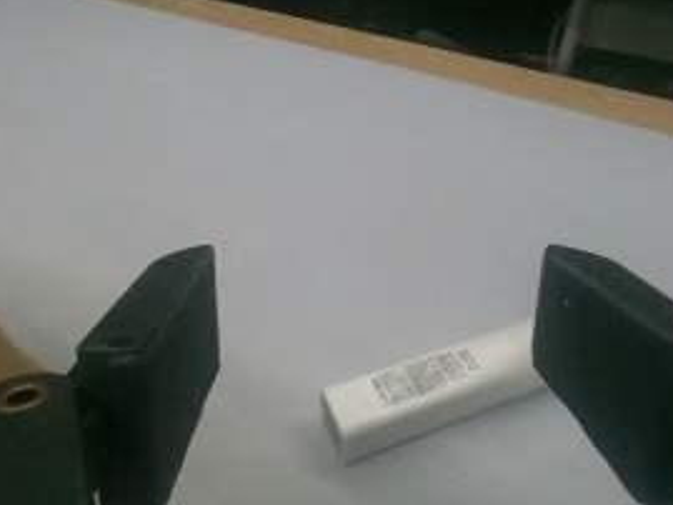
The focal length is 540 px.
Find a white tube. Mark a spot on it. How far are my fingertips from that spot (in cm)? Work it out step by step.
Where the fingertips would meet: pixel (361, 289), depth ≈ 11.2 cm
White tube: pixel (426, 391), depth ≈ 17.3 cm
Ahead = object depth − fingertip depth = 17.3 − 11.2 = 6.1 cm
Right of the fingertips ≈ 2.6 cm
Down from the fingertips ≈ 3.7 cm
Total distance = √(ahead² + right² + down²) = √(6.1² + 2.6² + 3.7²) = 7.6 cm
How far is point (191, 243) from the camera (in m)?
0.26
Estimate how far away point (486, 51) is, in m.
1.82
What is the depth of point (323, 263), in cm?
24.7
